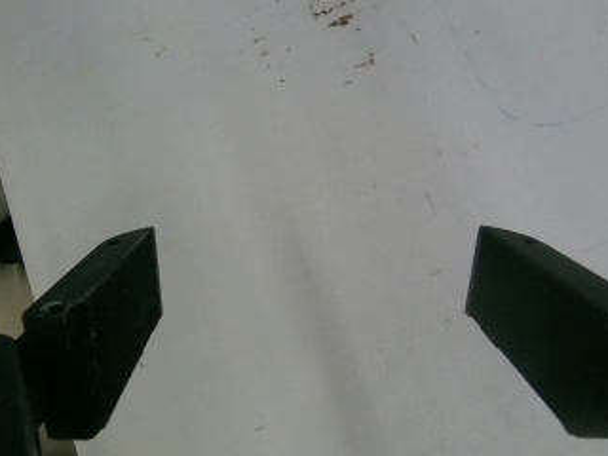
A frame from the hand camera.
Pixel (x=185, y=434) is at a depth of 21.6cm.
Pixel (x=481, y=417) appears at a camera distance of 21.8cm.
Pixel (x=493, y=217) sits 23.9cm from the camera.
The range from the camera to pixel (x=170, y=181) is 24.3cm.
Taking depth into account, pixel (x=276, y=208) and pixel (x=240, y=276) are 4.4cm apart.
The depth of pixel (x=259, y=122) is 25.0cm.
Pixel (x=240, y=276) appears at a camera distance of 23.2cm.
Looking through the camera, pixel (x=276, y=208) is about 23.9cm away.
